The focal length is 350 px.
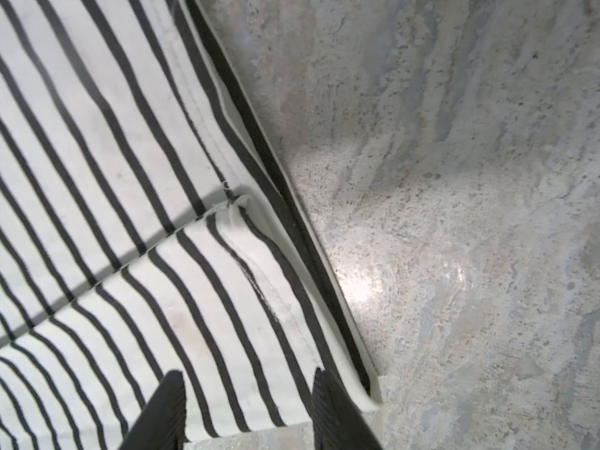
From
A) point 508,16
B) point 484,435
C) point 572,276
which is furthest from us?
point 484,435

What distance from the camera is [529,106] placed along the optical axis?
0.125m

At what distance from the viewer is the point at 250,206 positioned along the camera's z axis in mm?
143

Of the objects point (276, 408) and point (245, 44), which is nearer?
point (245, 44)

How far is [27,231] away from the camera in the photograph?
6.33 inches

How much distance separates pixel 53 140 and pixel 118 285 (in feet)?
0.236

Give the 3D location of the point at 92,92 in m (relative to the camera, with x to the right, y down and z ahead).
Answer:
(-0.089, -0.053, 0.134)

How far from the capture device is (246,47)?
12.4cm

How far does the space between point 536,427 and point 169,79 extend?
0.201 m

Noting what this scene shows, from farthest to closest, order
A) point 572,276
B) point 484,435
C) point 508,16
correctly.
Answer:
point 484,435 > point 572,276 > point 508,16

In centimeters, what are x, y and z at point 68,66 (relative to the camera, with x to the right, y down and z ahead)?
(-9.8, -6.3, 13.0)

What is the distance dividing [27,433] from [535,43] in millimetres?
321

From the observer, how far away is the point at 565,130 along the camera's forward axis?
0.416 ft

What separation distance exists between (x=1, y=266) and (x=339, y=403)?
19.2 centimetres

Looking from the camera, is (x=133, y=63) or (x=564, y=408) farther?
(x=564, y=408)

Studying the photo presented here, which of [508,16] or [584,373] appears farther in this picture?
[584,373]

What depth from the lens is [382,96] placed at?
0.127 meters

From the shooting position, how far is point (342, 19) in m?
0.119

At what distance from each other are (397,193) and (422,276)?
3.4 centimetres

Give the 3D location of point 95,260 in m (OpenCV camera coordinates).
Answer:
(-0.102, 0.017, 0.163)

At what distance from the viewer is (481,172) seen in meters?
0.134

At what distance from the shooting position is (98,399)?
0.637ft

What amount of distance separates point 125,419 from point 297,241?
148 millimetres
